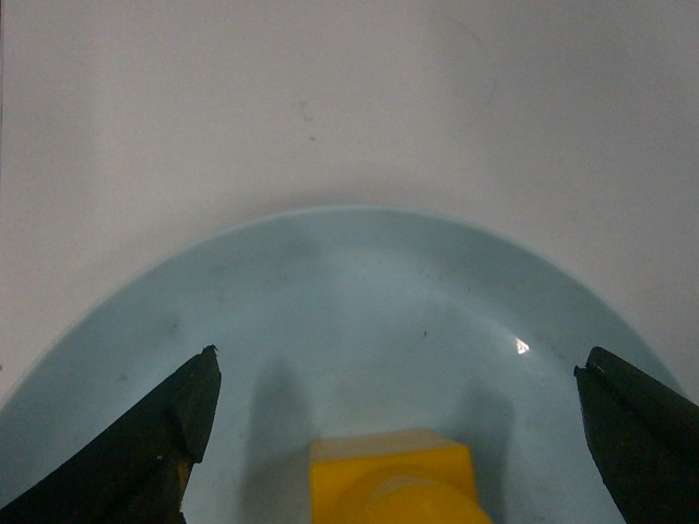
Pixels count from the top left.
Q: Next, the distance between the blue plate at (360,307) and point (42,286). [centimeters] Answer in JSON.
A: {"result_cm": 9.3}
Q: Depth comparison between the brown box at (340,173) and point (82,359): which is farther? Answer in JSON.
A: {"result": null}
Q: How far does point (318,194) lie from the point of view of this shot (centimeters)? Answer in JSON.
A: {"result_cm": 14.4}
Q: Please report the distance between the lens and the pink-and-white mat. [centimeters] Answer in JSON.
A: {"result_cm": null}
